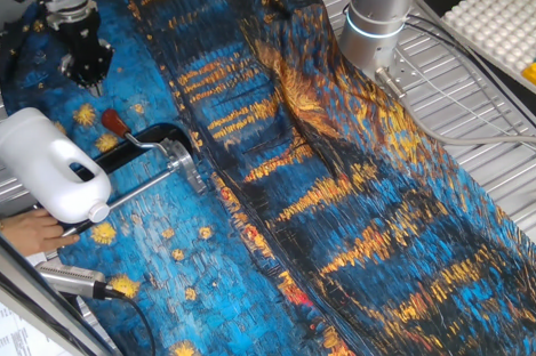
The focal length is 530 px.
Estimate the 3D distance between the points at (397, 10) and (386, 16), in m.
0.02
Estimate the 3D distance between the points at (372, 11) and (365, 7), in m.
0.02
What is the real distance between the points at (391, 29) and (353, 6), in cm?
9.1
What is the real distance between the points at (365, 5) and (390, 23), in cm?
6.7
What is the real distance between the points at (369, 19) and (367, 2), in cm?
4.1
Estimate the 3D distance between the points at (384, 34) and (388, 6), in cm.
8.2
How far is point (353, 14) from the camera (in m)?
1.10
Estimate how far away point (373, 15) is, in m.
1.06
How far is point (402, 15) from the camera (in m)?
1.06
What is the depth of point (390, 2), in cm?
102.1
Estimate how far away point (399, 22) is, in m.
1.08
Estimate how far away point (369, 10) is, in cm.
105.3
